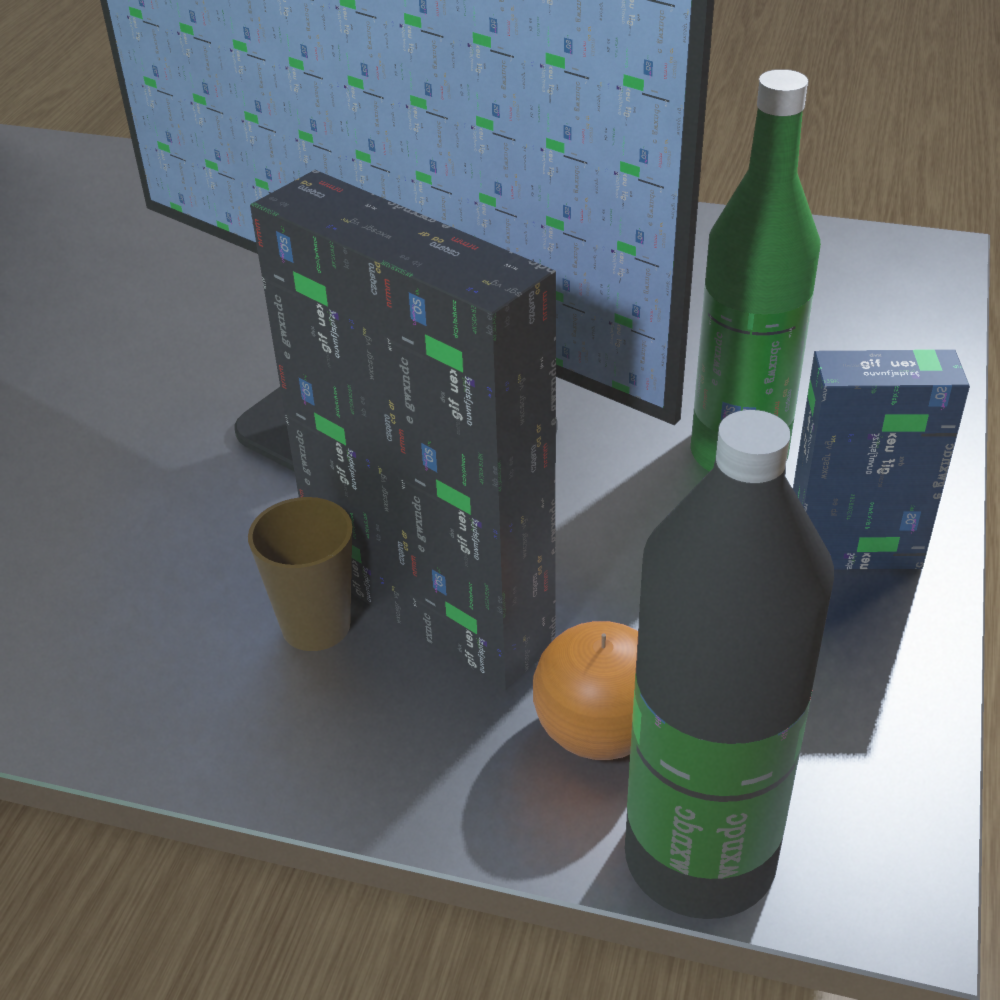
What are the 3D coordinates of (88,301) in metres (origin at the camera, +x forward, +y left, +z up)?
(1.231, 0.375, 0.181)

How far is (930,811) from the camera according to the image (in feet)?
2.615

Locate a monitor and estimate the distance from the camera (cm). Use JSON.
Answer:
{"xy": [450, 142], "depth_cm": 85.9}

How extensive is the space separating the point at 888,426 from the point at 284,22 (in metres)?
0.474

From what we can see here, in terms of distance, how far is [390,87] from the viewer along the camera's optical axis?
0.864m

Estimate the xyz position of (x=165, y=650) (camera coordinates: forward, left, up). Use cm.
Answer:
(90.8, 22.5, -10.1)

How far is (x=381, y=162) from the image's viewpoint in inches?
35.75

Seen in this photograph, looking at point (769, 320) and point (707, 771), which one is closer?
point (707, 771)

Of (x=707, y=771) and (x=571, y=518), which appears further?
(x=571, y=518)

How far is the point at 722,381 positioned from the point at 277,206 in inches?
14.25

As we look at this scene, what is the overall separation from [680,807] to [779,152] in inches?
16.91

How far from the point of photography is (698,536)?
59.4 cm

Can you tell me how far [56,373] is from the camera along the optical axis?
3.769ft

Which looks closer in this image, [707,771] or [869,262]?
[707,771]

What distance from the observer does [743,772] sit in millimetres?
660

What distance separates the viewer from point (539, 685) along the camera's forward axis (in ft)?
2.645

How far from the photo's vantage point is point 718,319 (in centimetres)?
94.4

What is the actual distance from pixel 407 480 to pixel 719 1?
2905mm
